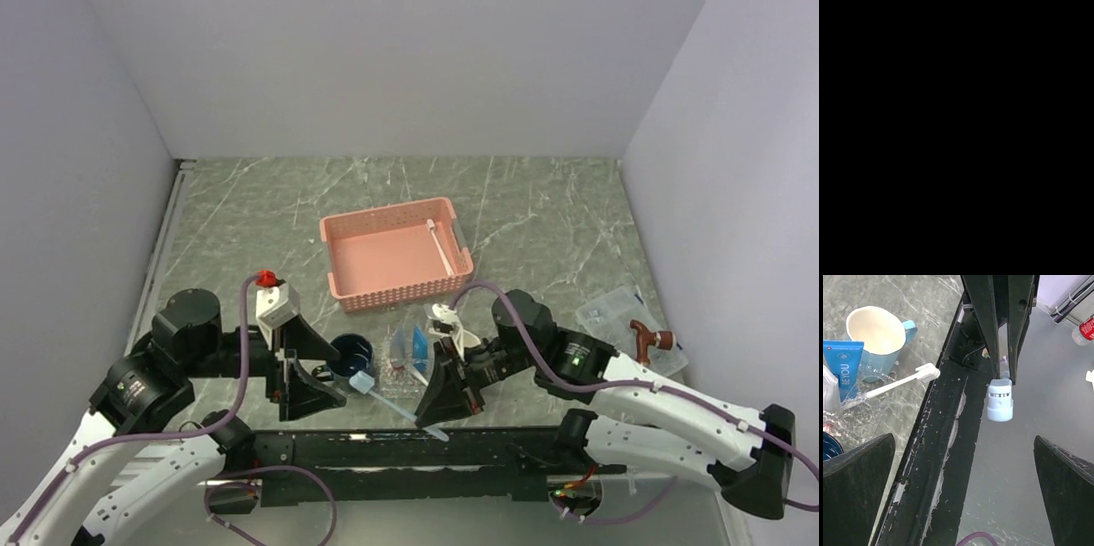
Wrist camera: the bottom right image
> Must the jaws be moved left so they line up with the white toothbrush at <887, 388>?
Yes
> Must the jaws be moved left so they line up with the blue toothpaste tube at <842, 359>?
Yes
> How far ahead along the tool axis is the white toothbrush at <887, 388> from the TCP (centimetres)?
16.5 centimetres
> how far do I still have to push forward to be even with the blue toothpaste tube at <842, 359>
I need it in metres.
0.156 metres
